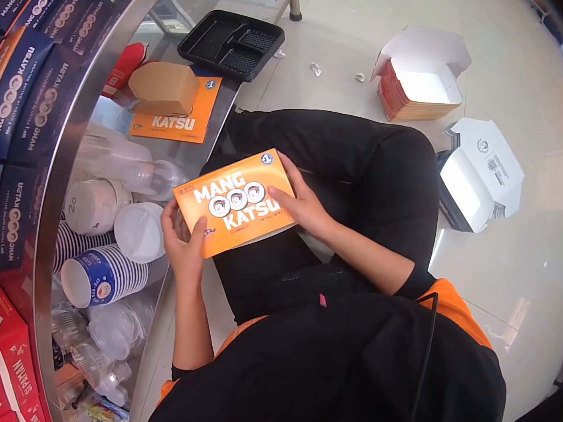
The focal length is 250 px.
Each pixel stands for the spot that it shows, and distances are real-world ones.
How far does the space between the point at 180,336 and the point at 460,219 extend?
66.9 cm

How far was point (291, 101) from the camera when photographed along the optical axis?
25.12 inches

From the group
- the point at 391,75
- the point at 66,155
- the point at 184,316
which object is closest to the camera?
the point at 66,155

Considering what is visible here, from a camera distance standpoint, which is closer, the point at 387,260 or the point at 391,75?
the point at 387,260

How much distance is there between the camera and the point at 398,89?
0.47 metres

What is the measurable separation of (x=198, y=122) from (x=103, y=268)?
1.239 ft

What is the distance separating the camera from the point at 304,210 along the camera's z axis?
0.37m

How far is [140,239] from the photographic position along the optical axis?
1.533 feet

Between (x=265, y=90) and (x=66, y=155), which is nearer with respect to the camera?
(x=66, y=155)

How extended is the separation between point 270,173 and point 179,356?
0.34 meters

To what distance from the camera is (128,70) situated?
510mm

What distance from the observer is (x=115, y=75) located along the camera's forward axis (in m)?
0.48

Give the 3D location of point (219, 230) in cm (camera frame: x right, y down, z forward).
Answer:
(-9.7, 3.1, 37.7)

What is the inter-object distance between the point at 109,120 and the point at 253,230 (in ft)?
1.78

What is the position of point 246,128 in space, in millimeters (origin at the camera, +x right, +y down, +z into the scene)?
(-77, -195, 553)

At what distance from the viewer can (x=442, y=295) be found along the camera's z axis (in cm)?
28.6

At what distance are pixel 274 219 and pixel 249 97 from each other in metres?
0.42

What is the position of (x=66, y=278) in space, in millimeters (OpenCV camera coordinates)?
(-444, 137, 353)

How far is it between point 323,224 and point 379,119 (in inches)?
17.66

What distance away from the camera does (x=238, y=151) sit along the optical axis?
562 mm

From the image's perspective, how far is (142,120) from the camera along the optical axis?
0.52 meters

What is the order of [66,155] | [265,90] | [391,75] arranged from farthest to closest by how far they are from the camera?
[265,90] → [391,75] → [66,155]
